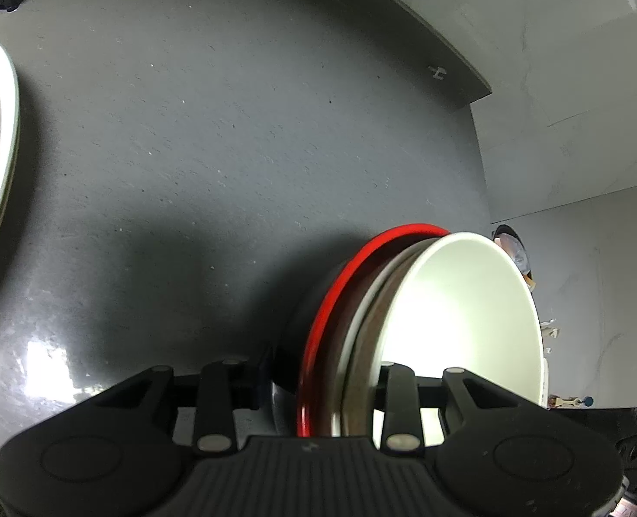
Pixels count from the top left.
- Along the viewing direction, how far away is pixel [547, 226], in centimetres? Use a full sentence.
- Pixel [547, 226] sits 76.1cm from the camera.
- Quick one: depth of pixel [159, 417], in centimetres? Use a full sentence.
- Along the camera's viewing axis, pixel [159, 417] is 7.0cm out.
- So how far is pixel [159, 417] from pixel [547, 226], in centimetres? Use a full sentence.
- Measured in 3D, the distance from pixel [159, 417] to pixel [547, 226] is 99.9cm.
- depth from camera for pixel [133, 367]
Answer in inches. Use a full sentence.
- The camera is separated from pixel [133, 367] by 5.5in.
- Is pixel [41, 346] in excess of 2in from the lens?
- yes
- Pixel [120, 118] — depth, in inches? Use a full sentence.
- The distance from the camera to pixel [120, 118] is 6.1in.
